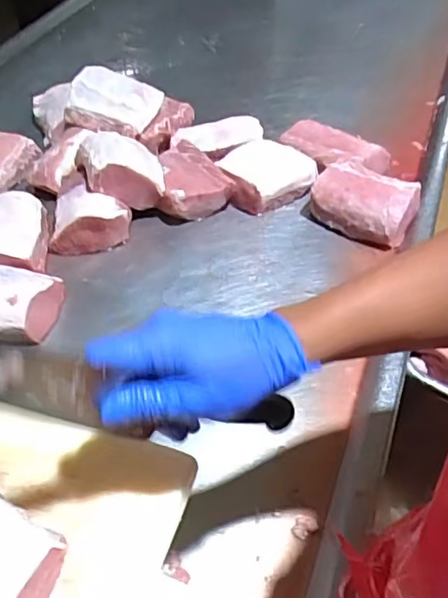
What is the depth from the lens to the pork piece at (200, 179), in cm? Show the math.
Edge pixels: (164, 184), (233, 184)
Physical size across the view ≈ 11.7 cm
Apparent size = 233 - 164 = 69 px
Focal length ≈ 550 px
Distance from the camera = focal length * physical size / apparent size = 550 * 11.7 / 69 = 93.3 cm
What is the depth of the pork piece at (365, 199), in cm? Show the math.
Edge pixels: (311, 188), (412, 219)
Physical size across the view ≈ 16.7 cm
Apparent size = sqrt((412 - 311)^2 + (219 - 188)^2) = 106 px
Distance from the camera = focal length * physical size / apparent size = 550 * 16.7 / 106 = 86.7 cm
